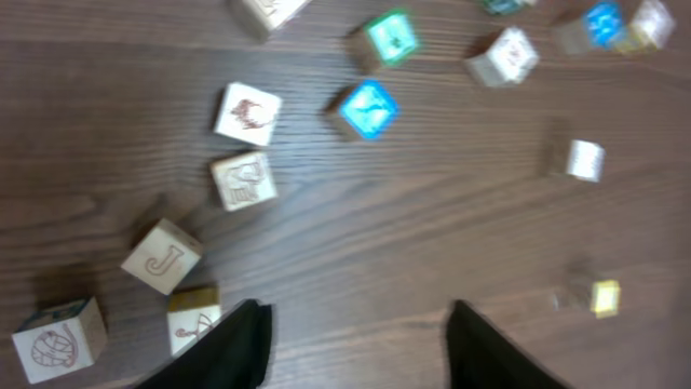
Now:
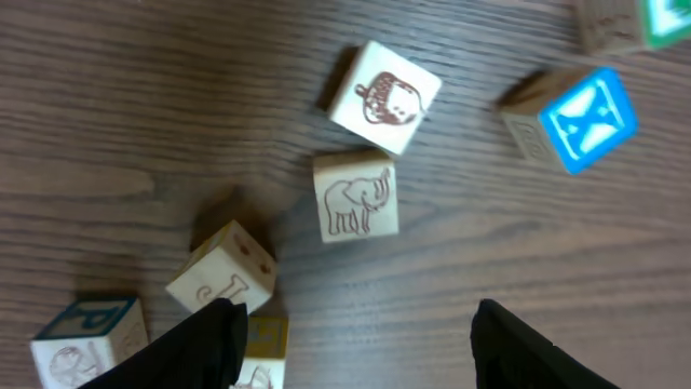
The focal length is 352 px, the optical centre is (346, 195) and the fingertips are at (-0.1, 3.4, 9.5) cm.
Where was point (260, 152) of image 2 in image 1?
[174, 166]
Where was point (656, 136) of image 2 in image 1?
[424, 115]
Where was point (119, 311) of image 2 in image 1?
[79, 305]
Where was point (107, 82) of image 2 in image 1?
[50, 136]
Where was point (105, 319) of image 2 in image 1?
[70, 311]
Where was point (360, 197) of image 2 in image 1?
[246, 176]
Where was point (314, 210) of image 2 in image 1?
[218, 192]
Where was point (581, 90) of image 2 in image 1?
[359, 93]
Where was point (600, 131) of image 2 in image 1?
[380, 114]
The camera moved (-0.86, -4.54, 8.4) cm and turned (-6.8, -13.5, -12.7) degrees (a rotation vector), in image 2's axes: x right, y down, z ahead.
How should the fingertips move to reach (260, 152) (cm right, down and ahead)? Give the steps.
Same point in image 1: (174, 166)
Lens distortion: small
Corrected for the turn = (174, 166) rotated by (6.8, 13.5, 12.7) degrees = (279, 101)
Parallax in y = 101 - 152 = -51 px
Pixels from centre = 101 - 195 = -94 px
Depth = (focal length · move down - pixels from centre · move ahead) / parallax = (352 · (-4.54) - (-94) · 8.4) / (-51) = (-1598.08 - (-789.6)) / (-51) = -808.48 / (-51) = 15.9 cm
Right of the camera = (x - centre x) · depth / focal length = (260 - 346) · 15.9 / 352 = -3.9 cm
Down from the camera = (y - centre y) · depth / focal length = (152 - 195) · 15.9 / 352 = -1.9 cm
From the fingertips = (right, down, depth) - fingertips = (-3.9, -1.9, 15.9) - (-0.1, 3.4, 9.5) = (-3.8, -5.3, 6.4) cm
Between the fingers? no
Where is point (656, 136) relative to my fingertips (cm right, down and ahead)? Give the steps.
Same point in image 1: (424, 115)
Lens distortion: small
Corrected for the turn = (424, 115) rotated by (6.8, 13.5, 12.7) degrees = (545, 92)
Parallax in x = 545 - 656 = -111 px
Pixels from centre = 545 - 346 = 199 px
Depth = (focal length · move right - pixels from centre · move ahead) / parallax = (352 · (-0.86) - 199 · 8.4) / (-111) = (-302.72 - 1671.6) / (-111) = -1974.32 / (-111) = 17.8 cm
Right of the camera ≈ 15.9 cm
Down from the camera ≈ -3.0 cm
From the fingertips = (right, down, depth) - fingertips = (15.9, -3.0, 17.8) - (-0.1, 3.4, 9.5) = (16.0, -6.4, 8.3) cm
Between the fingers? no
